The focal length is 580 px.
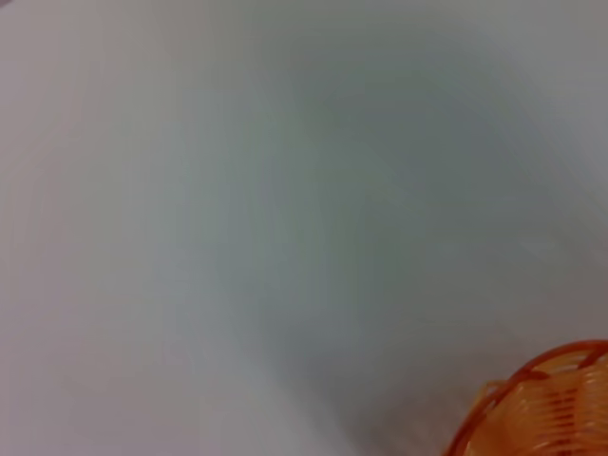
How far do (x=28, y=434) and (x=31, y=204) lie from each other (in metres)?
0.09

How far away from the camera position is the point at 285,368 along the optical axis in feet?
0.72

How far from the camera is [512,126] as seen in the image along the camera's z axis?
267 mm

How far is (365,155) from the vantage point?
25.5 cm

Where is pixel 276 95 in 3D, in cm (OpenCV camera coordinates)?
(-0.9, -6.1, 26.0)

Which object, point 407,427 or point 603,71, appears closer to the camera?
point 407,427

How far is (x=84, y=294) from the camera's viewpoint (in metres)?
0.22

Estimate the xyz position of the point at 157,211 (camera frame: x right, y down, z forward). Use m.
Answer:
(-0.057, -0.008, 0.235)

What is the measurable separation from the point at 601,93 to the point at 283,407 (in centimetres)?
20.9

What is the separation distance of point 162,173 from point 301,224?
0.202 ft

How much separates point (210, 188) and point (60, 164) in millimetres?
60

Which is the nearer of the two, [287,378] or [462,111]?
[287,378]

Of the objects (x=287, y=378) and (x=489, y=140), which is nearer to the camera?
(x=287, y=378)

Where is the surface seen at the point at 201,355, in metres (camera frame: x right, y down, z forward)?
(-0.036, 0.047, 0.217)

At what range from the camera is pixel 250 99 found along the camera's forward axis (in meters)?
0.26

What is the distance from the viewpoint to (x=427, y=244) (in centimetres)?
24.4

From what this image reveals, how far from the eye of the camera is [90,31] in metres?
0.26

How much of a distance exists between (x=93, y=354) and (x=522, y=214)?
0.604 ft

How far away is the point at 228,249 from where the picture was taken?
0.766ft

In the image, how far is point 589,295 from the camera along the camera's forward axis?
9.55 inches

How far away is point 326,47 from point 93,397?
180 mm
